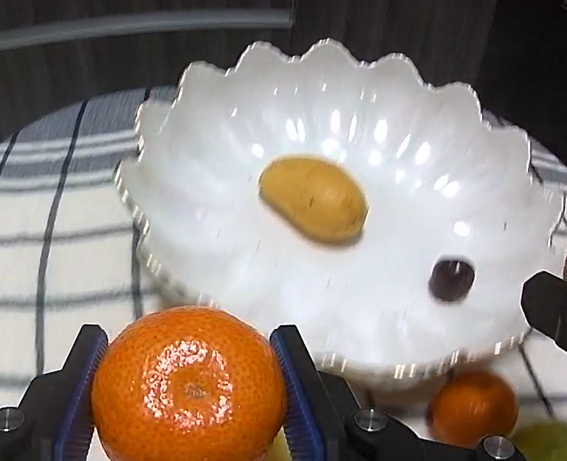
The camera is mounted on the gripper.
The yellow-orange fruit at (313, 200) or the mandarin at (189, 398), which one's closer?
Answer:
the mandarin
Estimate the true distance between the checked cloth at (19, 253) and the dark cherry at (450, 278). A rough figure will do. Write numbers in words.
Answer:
two hundred eighty-two millimetres
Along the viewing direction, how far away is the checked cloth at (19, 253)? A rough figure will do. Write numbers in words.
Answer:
two hundred sixty-six millimetres
